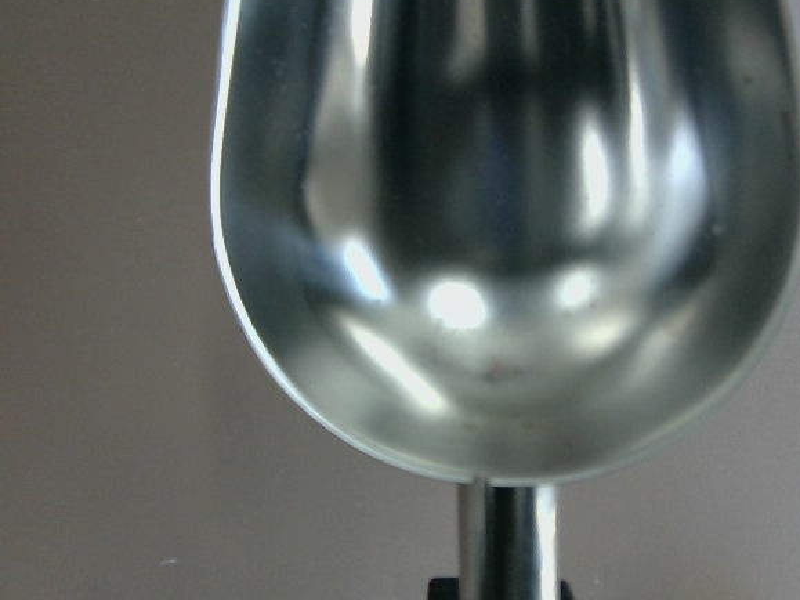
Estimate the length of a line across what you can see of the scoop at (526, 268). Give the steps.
Real span ≈ 14.7 cm
Opposite edges: (221, 268), (792, 268)
Span in pixels = 792 − 221 = 571 px
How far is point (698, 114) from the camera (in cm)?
15.2
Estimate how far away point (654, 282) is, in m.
0.146
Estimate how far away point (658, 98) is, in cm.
15.0
